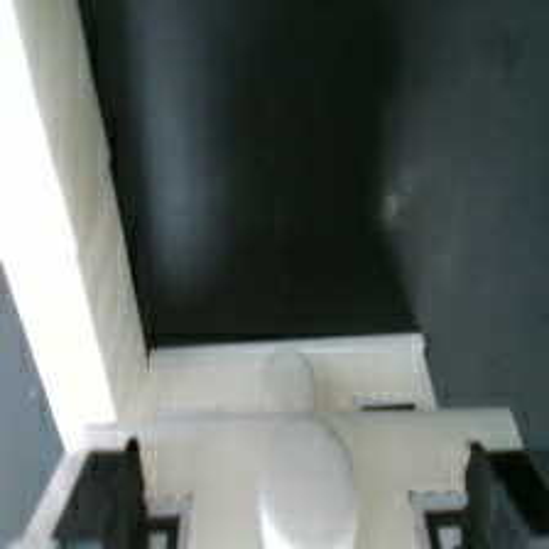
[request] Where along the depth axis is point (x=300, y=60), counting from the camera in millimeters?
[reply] ~120mm.
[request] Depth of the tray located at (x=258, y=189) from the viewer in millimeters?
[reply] ~135mm.
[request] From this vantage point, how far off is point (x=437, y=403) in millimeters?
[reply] ~177mm.
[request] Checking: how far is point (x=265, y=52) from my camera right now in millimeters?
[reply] ~118mm.
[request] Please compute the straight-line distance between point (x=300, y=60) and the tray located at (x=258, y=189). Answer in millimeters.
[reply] ~29mm.
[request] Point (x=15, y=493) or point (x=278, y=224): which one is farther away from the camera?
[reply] Point (x=15, y=493).
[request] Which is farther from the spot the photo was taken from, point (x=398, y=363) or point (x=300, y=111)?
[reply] Point (x=398, y=363).
